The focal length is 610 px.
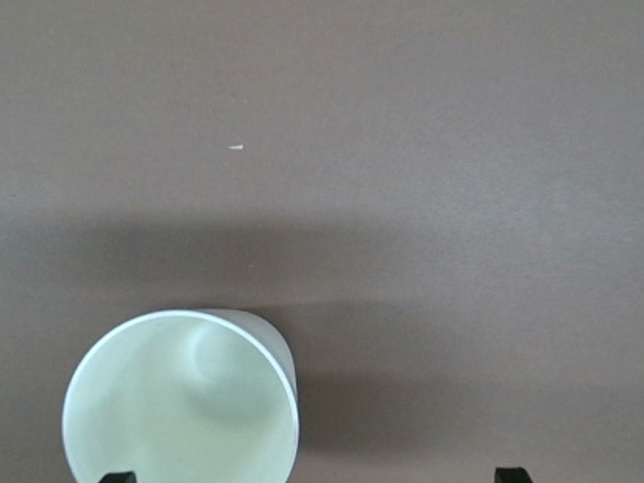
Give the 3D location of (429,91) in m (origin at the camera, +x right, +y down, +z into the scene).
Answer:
(0.048, -0.066, 0.265)

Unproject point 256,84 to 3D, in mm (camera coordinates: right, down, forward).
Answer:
(-29, -69, 270)

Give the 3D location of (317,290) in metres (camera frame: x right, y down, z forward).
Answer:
(-0.002, 0.022, 0.270)

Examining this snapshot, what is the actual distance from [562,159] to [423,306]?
89 millimetres

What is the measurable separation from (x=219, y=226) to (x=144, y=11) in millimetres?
100

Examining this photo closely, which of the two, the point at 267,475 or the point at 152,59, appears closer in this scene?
the point at 267,475

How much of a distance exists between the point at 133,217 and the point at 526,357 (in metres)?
0.187

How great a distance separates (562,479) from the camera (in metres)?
0.263

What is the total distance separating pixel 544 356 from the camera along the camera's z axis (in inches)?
10.36

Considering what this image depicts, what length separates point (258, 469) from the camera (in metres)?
0.226

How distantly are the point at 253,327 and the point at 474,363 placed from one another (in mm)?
106

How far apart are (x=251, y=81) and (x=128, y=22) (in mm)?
61

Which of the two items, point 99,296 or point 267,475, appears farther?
point 99,296

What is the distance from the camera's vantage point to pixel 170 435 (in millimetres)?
248

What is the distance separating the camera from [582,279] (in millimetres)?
262

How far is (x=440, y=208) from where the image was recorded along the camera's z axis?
10.46 inches

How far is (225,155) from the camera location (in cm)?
27.2

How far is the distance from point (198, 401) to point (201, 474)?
0.047 metres

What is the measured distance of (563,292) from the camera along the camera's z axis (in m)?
0.262

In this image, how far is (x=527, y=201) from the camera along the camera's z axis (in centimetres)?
26.3
